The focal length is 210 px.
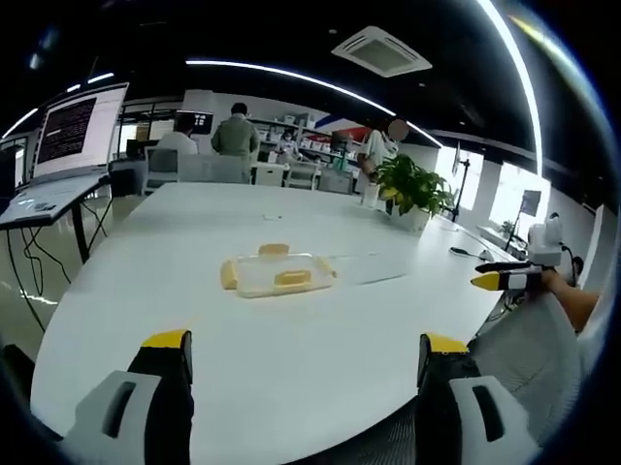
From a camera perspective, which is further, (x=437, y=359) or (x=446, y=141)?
(x=446, y=141)

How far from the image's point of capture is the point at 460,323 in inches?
11.63

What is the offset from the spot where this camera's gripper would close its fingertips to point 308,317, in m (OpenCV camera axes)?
(0.004, 0.059, 0.153)

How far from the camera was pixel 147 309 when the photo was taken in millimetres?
205

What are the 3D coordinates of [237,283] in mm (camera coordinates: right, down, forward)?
(-109, 68, 303)

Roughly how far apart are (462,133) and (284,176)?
4782 mm

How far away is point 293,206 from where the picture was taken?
0.84m

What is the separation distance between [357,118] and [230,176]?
5.37 meters

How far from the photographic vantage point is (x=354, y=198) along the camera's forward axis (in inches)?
55.51

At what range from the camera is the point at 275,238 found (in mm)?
506

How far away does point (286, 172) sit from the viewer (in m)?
3.07

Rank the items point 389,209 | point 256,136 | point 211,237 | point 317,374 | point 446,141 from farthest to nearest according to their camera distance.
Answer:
point 446,141 → point 256,136 → point 389,209 → point 211,237 → point 317,374

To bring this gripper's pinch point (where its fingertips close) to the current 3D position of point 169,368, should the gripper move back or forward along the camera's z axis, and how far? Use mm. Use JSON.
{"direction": "back", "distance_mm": 65}

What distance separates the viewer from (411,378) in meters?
0.19

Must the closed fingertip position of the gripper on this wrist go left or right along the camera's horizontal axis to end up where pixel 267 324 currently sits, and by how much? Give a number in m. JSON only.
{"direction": "left", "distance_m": 0.049}

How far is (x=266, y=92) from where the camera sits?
14.230 feet

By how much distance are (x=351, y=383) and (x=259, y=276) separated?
0.22 metres

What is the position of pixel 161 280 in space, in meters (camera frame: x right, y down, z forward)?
(-0.235, 0.065, 0.266)

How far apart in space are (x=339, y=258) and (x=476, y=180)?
221.77 inches

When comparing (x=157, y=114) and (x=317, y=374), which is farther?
(x=157, y=114)

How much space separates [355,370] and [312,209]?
2.309ft

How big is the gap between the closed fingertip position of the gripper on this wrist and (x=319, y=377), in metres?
0.12

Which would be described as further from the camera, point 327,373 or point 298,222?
point 298,222

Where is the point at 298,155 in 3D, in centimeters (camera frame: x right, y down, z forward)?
(-21.3, -205.9, 470.0)

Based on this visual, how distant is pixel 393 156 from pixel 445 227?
85.3cm

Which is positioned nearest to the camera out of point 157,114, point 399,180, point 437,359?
point 437,359

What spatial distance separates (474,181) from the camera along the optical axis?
3.81 metres
